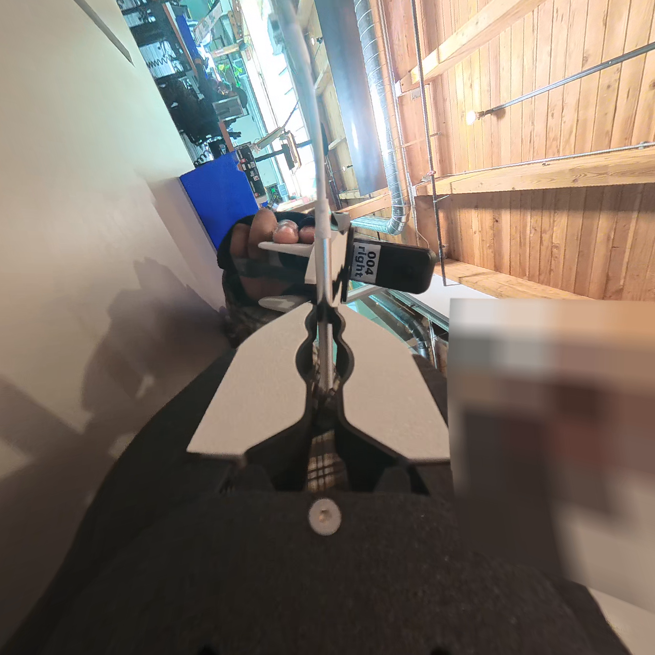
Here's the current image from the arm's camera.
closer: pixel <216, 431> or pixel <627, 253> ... pixel <216, 431>
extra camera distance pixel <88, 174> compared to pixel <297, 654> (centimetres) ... 16
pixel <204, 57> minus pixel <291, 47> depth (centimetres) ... 337
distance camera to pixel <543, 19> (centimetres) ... 213
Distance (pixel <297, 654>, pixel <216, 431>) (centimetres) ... 4
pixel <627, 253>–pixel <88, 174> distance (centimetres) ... 327
